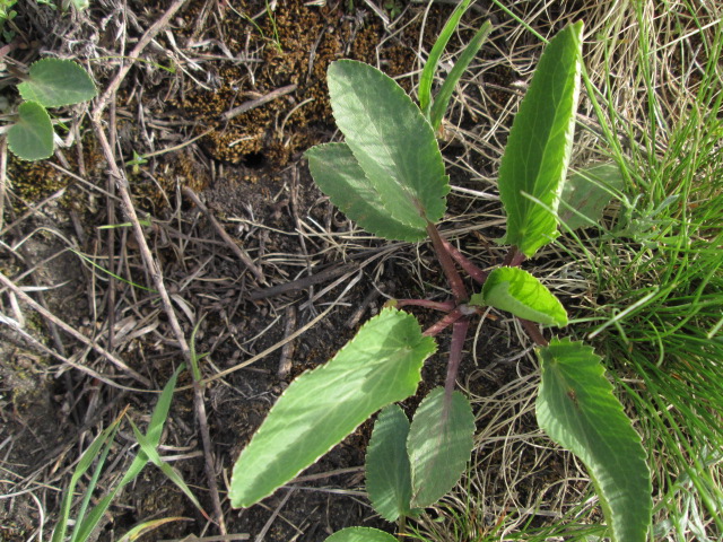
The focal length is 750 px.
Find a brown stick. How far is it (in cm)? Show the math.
Pixel: (226, 236)
Endpoints: (184, 186), (266, 282)
Size in pixels = sqrt((266 - 184)**2 + (282 - 186)**2) = 126 px
True size ~ 4.2 cm
Distance = focal length * true size / size in pixels = 750 * 4.2 / 126 = 25.0 cm
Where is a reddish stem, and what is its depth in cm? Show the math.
Pixel: (447, 264)
Endpoints: (428, 223), (463, 300)
Size in pixels = sqrt((463 - 428)**2 + (300 - 223)**2) = 85 px
True size ~ 2.7 cm
Distance = focal length * true size / size in pixels = 750 * 2.7 / 85 = 23.8 cm
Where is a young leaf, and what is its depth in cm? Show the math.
Pixel: (541, 146)
Endpoints: (521, 250), (568, 26)
Size in pixels = sqrt((568 - 521)**2 + (250 - 26)**2) = 229 px
True size ~ 6.1 cm
Distance = focal length * true size / size in pixels = 750 * 6.1 / 229 = 20.0 cm
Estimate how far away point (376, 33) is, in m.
0.254
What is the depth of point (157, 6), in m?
0.248
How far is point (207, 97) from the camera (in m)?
0.255
